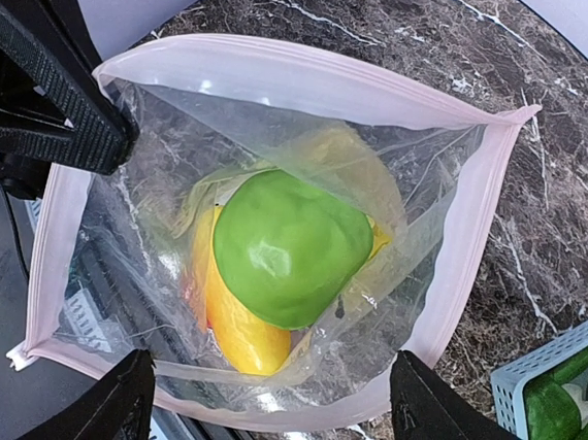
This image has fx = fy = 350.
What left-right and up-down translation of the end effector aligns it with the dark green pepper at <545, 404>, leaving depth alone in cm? right 25.0, then down 18.0
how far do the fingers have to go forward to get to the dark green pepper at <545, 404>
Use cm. 4.9
